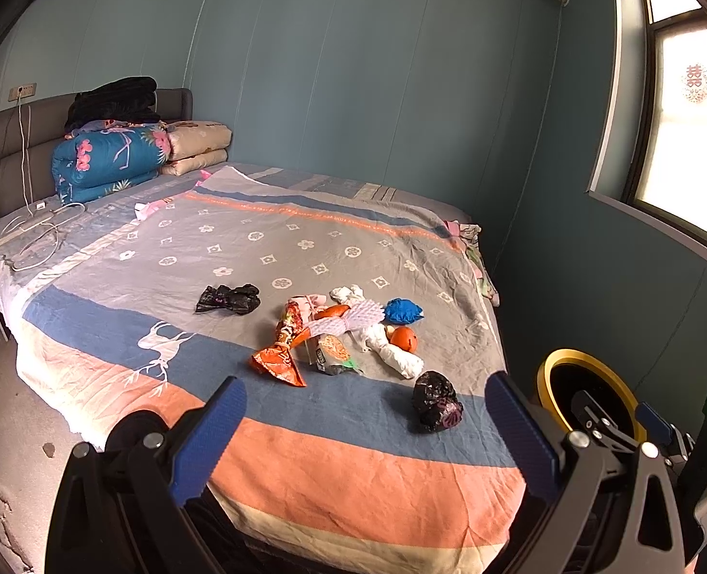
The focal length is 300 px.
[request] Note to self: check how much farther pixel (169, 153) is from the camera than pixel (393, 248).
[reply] Looks like 467 mm.
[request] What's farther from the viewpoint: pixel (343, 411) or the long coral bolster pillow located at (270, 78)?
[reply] I can't find the long coral bolster pillow in this picture.
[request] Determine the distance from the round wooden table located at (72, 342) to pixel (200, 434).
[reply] This image doesn't seem to have a round wooden table in it.
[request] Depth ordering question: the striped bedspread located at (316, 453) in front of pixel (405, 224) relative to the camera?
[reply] yes
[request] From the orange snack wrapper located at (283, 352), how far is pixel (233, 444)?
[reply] I get 152 mm.
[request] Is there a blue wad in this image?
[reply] yes
